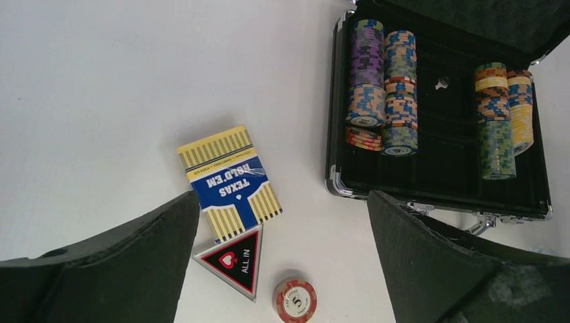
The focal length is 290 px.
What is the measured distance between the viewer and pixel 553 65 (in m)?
0.49

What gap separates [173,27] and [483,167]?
0.40m

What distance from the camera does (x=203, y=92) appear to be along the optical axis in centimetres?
29.3

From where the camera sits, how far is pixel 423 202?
0.991 feet

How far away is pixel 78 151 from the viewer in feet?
0.81

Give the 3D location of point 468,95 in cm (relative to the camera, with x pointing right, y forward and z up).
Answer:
(24.4, 38.5, 9.0)

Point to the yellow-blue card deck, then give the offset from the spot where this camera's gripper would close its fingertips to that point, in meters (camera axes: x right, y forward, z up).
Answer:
[228,182], offset (-0.051, 0.113, 0.000)

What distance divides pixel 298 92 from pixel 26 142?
0.25 meters

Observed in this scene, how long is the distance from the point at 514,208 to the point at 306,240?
0.843ft

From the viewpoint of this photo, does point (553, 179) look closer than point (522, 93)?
No

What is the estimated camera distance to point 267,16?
334 millimetres

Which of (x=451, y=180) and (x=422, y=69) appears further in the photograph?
(x=422, y=69)

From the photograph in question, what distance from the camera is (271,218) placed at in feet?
0.94

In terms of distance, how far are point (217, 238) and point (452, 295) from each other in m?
0.21

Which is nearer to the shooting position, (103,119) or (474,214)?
(103,119)

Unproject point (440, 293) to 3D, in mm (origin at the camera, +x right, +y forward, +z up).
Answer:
(43, 80, -37)

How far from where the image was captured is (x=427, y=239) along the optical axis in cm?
8.7

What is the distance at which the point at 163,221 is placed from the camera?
4.12 inches
